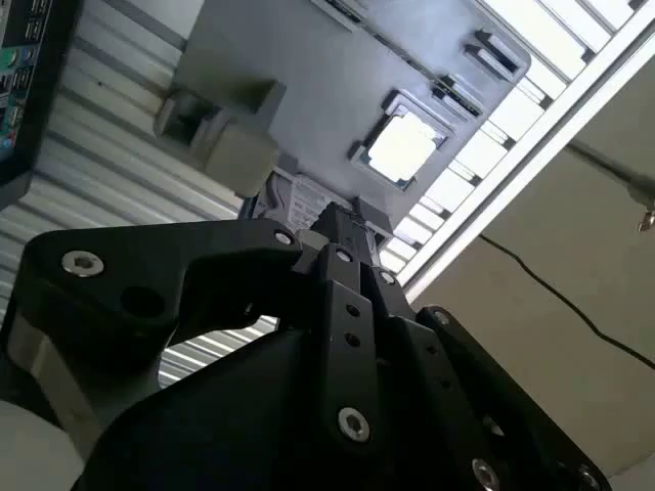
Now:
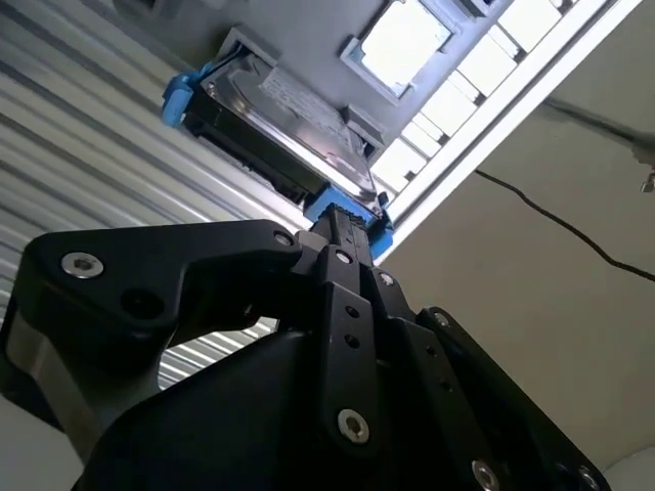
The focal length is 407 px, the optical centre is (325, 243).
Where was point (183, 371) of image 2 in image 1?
hidden
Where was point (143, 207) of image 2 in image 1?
hidden
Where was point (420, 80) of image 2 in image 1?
[421, 173]
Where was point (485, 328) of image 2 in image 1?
[506, 332]
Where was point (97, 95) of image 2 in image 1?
[141, 200]
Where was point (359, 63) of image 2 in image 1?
[367, 166]
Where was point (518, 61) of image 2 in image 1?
[508, 149]
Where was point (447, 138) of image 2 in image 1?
[450, 214]
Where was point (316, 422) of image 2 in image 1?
on the gripper
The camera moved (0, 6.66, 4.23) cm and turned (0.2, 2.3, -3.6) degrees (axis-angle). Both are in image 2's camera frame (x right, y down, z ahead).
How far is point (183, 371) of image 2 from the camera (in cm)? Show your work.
In image 1: hidden, so can't triangulate
Estimated depth ≈ 47.4 cm
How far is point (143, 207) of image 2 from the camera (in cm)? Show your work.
In image 1: hidden, so can't triangulate
Estimated depth ≈ 35.8 cm
